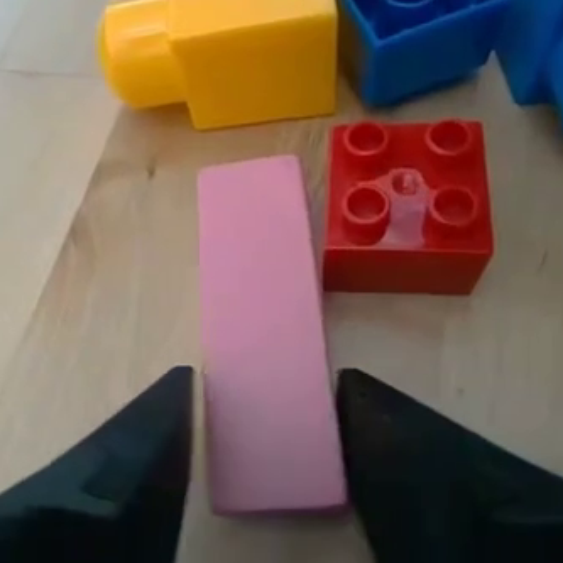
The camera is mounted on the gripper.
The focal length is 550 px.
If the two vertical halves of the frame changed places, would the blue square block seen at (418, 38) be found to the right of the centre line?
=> no
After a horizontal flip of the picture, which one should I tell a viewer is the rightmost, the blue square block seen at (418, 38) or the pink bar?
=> the pink bar
